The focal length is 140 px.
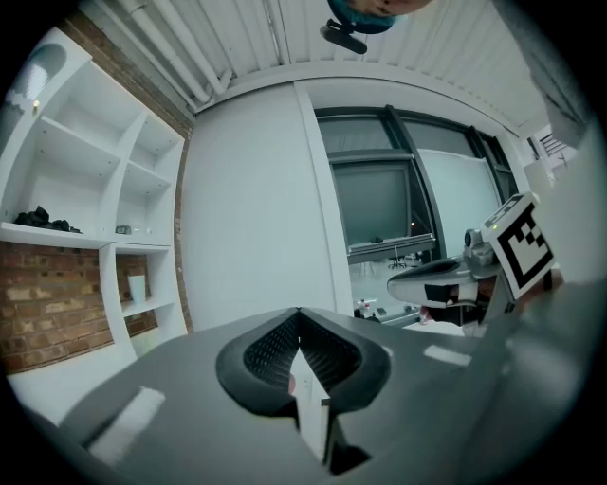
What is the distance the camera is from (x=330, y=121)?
128.1 cm

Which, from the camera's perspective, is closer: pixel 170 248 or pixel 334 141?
pixel 170 248

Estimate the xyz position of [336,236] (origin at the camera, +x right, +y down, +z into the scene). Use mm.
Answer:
(189, -22, 798)

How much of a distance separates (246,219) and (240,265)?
0.973 ft

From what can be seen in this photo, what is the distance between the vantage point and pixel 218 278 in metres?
0.858

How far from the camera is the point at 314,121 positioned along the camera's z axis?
34.69 inches

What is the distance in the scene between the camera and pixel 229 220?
0.880 metres

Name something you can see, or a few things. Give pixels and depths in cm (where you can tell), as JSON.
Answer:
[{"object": "ceiling", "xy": [238, 39]}, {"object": "plain white wall", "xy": [248, 208], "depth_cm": 87.4}]

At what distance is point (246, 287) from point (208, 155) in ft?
3.560

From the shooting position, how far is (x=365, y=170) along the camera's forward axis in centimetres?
114.6

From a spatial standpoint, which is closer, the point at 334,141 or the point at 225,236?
the point at 225,236

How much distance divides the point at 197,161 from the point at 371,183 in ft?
5.008

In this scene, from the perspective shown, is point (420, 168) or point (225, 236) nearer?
point (225, 236)

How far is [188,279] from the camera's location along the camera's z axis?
881 mm

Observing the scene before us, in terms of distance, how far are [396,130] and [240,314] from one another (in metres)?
2.214

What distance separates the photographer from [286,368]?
0.085m

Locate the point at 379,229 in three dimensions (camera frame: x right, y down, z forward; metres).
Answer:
(0.744, -0.102, 1.285)

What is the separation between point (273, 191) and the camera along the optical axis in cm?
86.7
